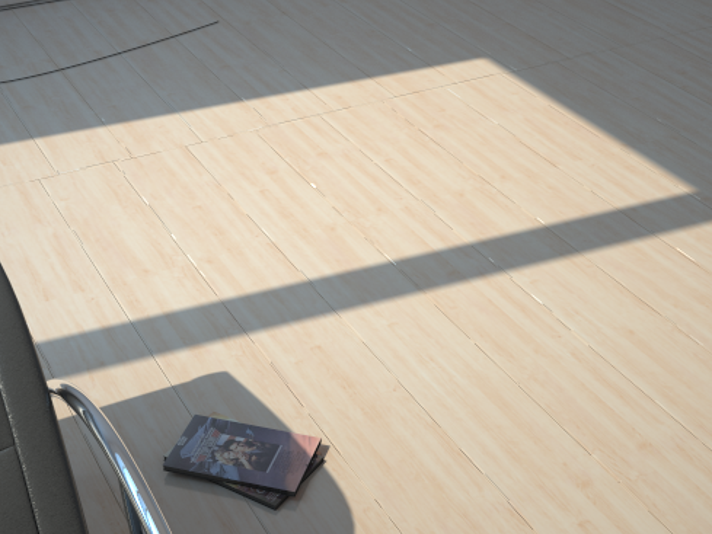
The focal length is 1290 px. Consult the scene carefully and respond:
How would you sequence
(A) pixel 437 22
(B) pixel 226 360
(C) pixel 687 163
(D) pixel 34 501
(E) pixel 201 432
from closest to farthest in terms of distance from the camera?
1. (D) pixel 34 501
2. (E) pixel 201 432
3. (B) pixel 226 360
4. (C) pixel 687 163
5. (A) pixel 437 22

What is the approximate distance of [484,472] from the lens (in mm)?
2906

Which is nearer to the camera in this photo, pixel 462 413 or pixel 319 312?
pixel 462 413

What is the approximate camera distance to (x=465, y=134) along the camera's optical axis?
4352mm

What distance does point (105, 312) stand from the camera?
345 centimetres

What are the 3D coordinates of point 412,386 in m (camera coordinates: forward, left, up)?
(3.17, -0.14, -0.29)

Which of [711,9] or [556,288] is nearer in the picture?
[556,288]

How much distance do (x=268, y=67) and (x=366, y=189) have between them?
1044mm

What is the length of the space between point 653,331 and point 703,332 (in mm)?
129

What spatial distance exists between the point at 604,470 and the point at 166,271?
1374 millimetres

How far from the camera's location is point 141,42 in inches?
200

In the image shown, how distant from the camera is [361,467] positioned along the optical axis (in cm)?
292

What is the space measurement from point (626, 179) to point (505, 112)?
60 centimetres

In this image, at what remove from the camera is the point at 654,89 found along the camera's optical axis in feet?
15.3

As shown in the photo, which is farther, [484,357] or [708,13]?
[708,13]

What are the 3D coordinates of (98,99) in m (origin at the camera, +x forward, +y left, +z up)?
(4.62, 0.93, 0.60)

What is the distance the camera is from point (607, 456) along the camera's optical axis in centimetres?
295

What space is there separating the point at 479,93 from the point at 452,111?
0.61ft

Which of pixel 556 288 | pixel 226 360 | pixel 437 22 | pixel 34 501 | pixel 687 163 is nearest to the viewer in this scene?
pixel 34 501

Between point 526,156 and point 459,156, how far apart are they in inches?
8.6

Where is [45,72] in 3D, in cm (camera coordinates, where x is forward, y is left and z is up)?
(484, 118, 74)

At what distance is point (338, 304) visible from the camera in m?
3.48

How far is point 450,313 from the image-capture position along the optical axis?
11.3 ft
